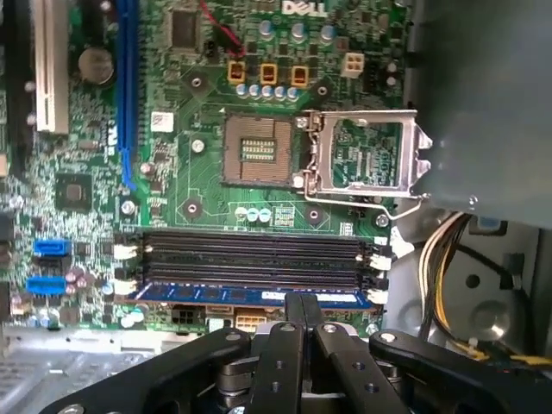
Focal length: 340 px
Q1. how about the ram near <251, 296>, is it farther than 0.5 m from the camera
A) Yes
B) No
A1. B

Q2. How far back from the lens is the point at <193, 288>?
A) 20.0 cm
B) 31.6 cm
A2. A

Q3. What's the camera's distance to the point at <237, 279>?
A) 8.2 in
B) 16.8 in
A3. A

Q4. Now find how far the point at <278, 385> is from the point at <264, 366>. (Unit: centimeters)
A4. 0.9 cm

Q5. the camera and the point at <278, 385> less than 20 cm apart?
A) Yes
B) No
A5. A

